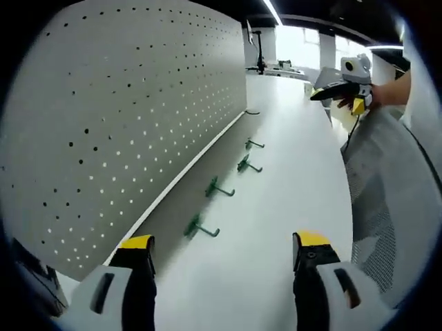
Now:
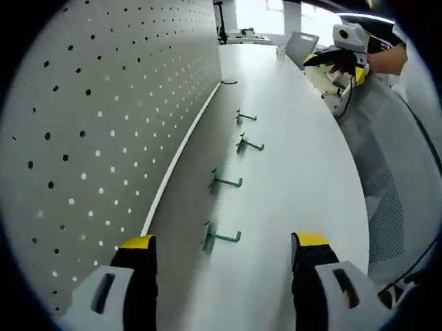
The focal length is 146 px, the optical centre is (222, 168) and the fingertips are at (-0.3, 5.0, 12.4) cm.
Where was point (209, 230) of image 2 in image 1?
[195, 221]
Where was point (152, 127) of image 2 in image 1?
[164, 144]
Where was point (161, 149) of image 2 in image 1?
[169, 163]
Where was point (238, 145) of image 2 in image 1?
[240, 165]
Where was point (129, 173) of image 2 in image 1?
[138, 174]
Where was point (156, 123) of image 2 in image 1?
[168, 142]
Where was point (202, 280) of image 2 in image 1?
[175, 258]
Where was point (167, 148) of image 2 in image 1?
[175, 163]
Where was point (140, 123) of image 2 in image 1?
[154, 139]
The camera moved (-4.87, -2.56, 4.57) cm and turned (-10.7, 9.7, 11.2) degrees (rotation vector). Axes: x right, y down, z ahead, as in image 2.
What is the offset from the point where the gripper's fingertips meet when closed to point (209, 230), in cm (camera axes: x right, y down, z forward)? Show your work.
In image 1: (195, 221)
Lens distortion: small
Without the rotation = (195, 221) rotated by (10.7, -9.7, -11.2) degrees = (179, 200)
Shift in x = 179 - 209 = -30 px
Pixels from centre = 179 - 222 = -43 px
Depth = (focal length * move right - pixels from centre * move ahead) / shift = (146 * (-4.87) - (-43) * 4.57) / (-30) = (-711.02 - (-196.51)) / (-30) = -514.51 / (-30) = 17.2 cm
Right of the camera ~ -1.7 cm
Down from the camera ~ 7.8 cm
From the fingertips = (right, down, depth) - fingertips = (-1.7, 7.8, 17.2) - (-0.3, 5.0, 12.4) = (-1.4, 2.8, 4.8) cm
Between the fingers? no
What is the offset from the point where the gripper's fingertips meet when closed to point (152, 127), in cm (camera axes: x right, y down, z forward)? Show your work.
In image 1: (164, 144)
Lens distortion: too large to triangulate
Depth ~ 17.6 cm
Right of the camera ~ -9.5 cm
Down from the camera ~ -5.5 cm
From the fingertips = (right, down, depth) - fingertips = (-9.5, -5.5, 17.6) - (-0.3, 5.0, 12.4) = (-9.2, -10.5, 5.2) cm
Between the fingers? no
